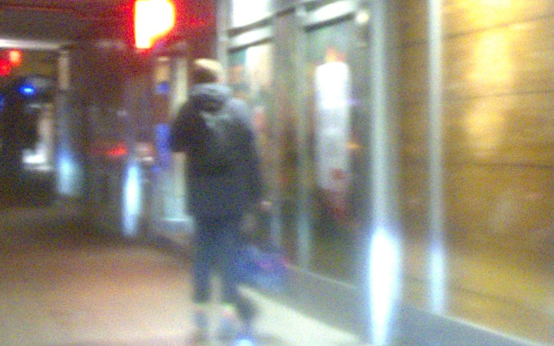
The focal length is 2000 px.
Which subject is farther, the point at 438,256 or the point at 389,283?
the point at 389,283

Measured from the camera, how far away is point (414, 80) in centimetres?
1284

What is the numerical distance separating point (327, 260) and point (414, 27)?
12.1 feet

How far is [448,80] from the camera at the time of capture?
11905 mm

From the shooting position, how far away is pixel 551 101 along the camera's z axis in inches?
398

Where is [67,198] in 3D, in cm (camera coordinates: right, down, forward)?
(-455, 55, 4326)

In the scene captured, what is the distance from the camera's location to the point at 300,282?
1404cm

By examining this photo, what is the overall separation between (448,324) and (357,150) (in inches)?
111

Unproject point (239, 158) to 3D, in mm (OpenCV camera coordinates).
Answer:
(-261, -101, 14111)

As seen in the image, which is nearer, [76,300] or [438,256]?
[438,256]

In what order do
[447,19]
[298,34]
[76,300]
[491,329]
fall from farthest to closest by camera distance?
[76,300] → [298,34] → [447,19] → [491,329]

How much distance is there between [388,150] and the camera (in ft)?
43.0

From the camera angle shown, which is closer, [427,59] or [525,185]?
[525,185]

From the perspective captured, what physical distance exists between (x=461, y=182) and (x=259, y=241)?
261cm

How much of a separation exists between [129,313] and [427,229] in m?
4.99

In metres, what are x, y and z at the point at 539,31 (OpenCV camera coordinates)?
(1.32, -0.71, 10.12)

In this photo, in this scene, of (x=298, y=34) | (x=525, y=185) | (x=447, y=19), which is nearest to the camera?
(x=525, y=185)

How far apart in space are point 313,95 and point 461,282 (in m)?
4.58

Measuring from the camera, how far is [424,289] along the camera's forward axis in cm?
1267

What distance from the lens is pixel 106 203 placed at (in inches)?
1479

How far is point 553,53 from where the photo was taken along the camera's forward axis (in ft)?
33.2

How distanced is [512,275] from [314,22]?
5.60m

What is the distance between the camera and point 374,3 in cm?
1354
